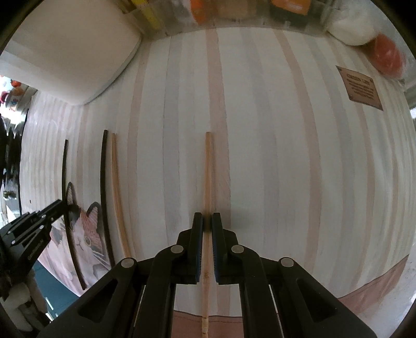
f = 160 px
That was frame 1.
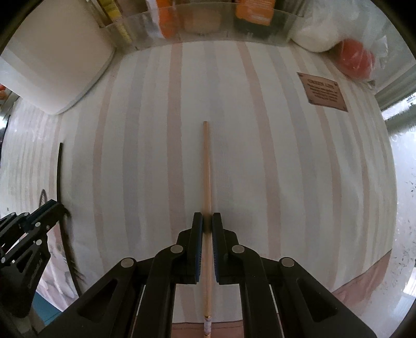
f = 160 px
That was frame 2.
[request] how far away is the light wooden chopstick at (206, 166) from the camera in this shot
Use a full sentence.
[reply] The light wooden chopstick at (206, 166) appears at a camera distance of 13.4 cm.
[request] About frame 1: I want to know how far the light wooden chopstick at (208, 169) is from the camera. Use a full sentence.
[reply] The light wooden chopstick at (208, 169) lies at roughly 12.9 cm from the camera.
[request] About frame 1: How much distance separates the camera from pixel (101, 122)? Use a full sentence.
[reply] The camera sees pixel (101, 122) at a depth of 15.1 cm.
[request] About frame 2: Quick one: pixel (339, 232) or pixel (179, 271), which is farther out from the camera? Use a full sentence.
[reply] Depth comparison of pixel (179, 271) and pixel (339, 232): the farther is pixel (339, 232).
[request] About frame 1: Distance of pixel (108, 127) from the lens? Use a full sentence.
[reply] The camera is separated from pixel (108, 127) by 14.8 cm.
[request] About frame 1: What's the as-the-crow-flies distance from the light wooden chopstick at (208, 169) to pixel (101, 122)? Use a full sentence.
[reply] A string stretched from the light wooden chopstick at (208, 169) to pixel (101, 122) would measure 14.1 cm.
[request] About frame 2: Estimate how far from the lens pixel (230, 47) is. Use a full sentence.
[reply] Seen from the camera, pixel (230, 47) lies at a depth of 15.1 cm.
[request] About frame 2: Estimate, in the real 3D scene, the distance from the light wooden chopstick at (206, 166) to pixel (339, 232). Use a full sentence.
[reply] The light wooden chopstick at (206, 166) and pixel (339, 232) are 16.4 cm apart.
